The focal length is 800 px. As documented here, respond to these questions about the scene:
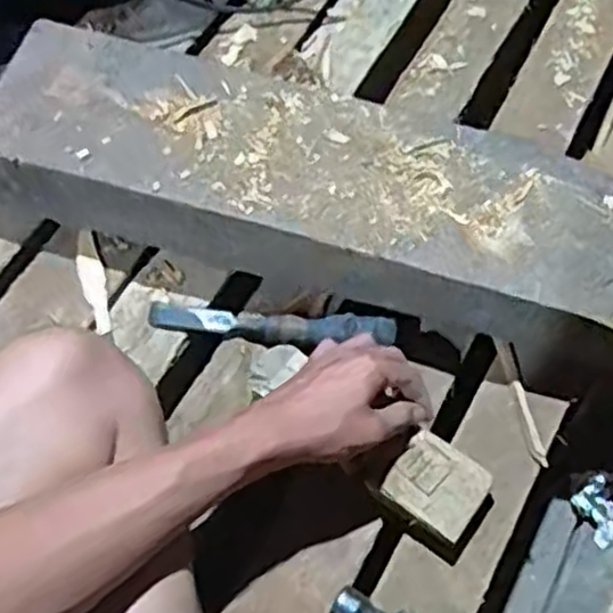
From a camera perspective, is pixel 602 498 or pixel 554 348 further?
pixel 602 498

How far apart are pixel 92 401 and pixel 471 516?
0.26 m

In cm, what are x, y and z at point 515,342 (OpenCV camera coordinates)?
(15.9, 2.7, 60.6)

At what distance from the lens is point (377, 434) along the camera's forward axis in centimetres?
51.9

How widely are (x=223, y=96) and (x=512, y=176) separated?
0.767 feet

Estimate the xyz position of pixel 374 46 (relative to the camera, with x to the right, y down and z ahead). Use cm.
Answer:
(6.6, -25.2, 78.7)

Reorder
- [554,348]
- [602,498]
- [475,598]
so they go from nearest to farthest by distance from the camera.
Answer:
[475,598] → [554,348] → [602,498]

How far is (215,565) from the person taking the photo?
552mm

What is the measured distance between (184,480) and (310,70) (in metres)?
0.45

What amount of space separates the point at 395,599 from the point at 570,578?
0.20 meters

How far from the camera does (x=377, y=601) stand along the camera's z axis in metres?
0.55

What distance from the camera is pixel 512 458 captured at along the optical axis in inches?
23.25

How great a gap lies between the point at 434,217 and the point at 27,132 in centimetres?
31.5

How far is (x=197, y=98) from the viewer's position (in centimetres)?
63.9

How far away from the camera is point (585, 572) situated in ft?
2.17

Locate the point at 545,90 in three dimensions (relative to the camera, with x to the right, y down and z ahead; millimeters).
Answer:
(228, -206, 769)

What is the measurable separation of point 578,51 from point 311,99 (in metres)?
0.32

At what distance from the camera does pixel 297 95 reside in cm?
64.3

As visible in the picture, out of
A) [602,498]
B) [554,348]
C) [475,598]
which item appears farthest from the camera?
[602,498]

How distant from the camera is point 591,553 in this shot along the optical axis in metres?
0.67

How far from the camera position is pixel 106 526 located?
432 mm

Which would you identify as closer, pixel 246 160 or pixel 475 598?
pixel 475 598

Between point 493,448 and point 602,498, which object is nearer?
point 493,448
